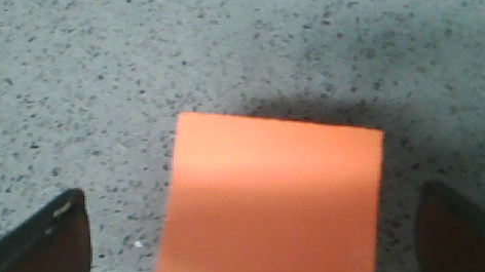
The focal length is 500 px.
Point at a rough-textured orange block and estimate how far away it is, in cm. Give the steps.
Position in the image: (267, 254)
Endpoints: (164, 226), (374, 244)
Span in pixels = sqrt((374 - 164)^2 + (244 - 226)^2) = 211 px
Real span ≈ 5.7 cm
Depth = focal length * real span / span in pixels = 500 * 5.7 / 211 = 13.5 cm
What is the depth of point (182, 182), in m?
0.143
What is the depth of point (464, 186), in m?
0.200
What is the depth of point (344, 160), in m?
0.143
